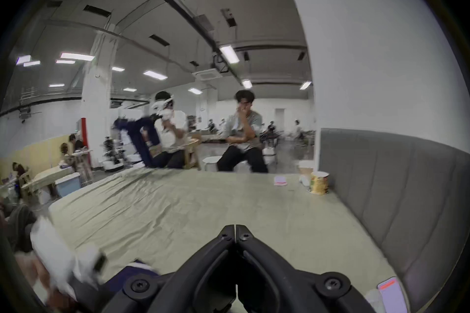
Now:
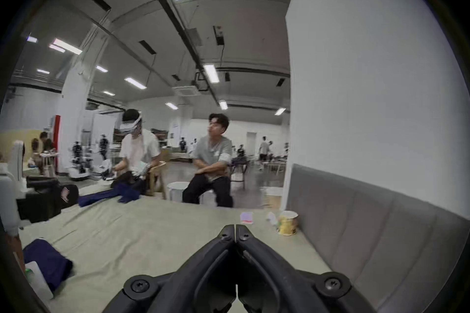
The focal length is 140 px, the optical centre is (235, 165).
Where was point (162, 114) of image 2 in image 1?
[187, 100]
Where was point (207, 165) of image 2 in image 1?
[238, 137]
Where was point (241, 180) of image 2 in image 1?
[273, 154]
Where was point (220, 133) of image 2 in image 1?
[248, 106]
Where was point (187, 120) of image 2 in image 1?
[213, 102]
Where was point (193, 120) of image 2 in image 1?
[219, 102]
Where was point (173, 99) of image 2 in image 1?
[196, 85]
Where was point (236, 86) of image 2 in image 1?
[257, 64]
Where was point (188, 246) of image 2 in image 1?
[224, 204]
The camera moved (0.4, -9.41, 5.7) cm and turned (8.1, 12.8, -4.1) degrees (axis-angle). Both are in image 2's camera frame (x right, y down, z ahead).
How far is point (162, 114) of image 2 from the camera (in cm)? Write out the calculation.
Same point in image 1: (187, 100)
Lens distortion: too large to triangulate
Depth ~ 842.3 cm
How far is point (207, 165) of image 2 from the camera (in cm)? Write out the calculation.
Same point in image 1: (238, 137)
Lens distortion: small
Without the rotation = (238, 137) rotated by (-8.1, -12.8, 4.1) degrees = (208, 156)
Parallax in y = 156 - 165 = -9 px, too small to triangulate
Depth ~ 149.3 cm
